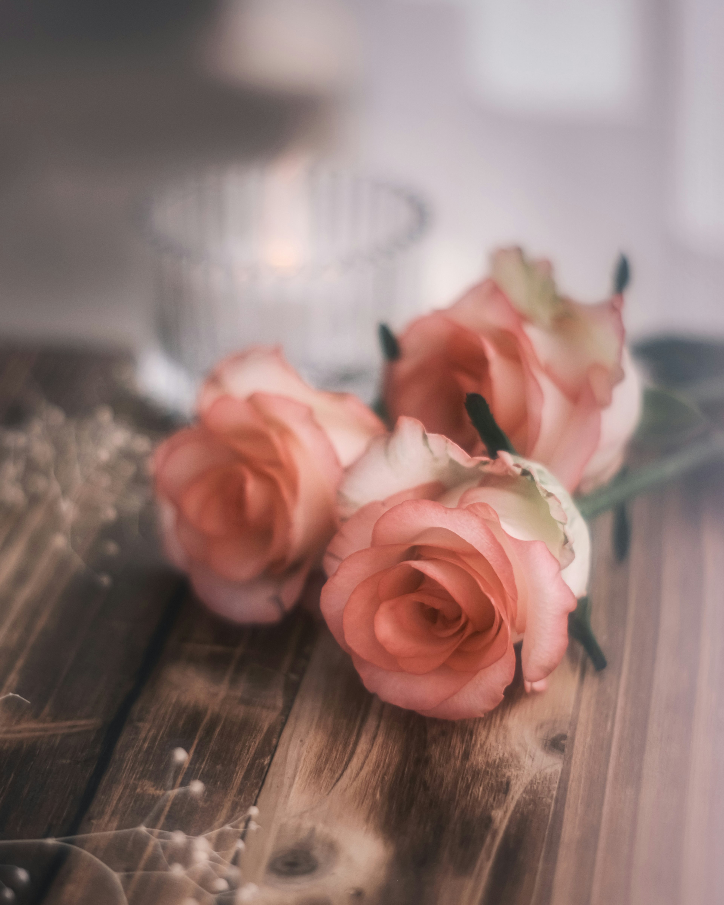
<question>Tell me if the glass candle holder @ column 281, row 271 is nearer to the camera than 300 mm. (Y/N)</question>
<answer>N</answer>
<question>depth from camera for the rose bloom @ column 452, row 573</question>
<answer>~285 mm</answer>
<question>What's the distance to the rose petal @ column 289, row 384 from the camera position?</question>
<answer>~323 mm</answer>
<question>How far does the surface at column 156, row 702 lie from the point of view of this shot?</question>
<answer>~317 mm</answer>
<question>What distance is the surface at column 504, row 297 from the camera at?</question>
<answer>~322 mm</answer>
